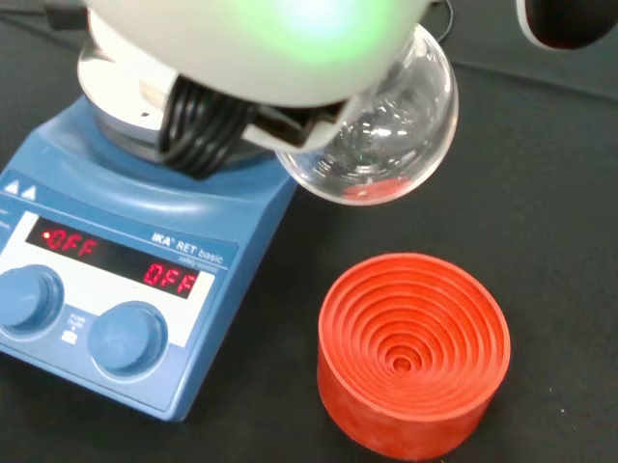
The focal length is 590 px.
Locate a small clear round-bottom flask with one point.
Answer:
(385,135)

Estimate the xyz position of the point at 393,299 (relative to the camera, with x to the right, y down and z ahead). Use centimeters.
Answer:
(4.6, 3.8, 32.9)

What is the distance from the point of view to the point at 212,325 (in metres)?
0.305

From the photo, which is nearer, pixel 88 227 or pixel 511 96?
pixel 88 227

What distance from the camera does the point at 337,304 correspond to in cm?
31.2

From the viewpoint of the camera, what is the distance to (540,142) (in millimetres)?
456

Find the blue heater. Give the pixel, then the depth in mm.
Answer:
(126,290), 315 mm

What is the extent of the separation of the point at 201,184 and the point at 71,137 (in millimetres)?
91

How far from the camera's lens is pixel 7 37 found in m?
0.546

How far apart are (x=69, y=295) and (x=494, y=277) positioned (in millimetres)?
252

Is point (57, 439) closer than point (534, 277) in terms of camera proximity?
Yes

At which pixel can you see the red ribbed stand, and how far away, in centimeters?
(414, 352), 33.4 centimeters

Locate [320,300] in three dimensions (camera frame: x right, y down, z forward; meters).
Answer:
(0.006, 0.042, 0.364)

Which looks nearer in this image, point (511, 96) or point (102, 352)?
point (102, 352)

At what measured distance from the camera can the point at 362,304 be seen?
32.3 centimetres

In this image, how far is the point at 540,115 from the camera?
47.6 cm

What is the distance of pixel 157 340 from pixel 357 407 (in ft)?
0.345

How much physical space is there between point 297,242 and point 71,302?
0.144 metres

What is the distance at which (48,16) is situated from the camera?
36.1 cm

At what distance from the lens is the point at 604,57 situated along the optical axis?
1.731 feet
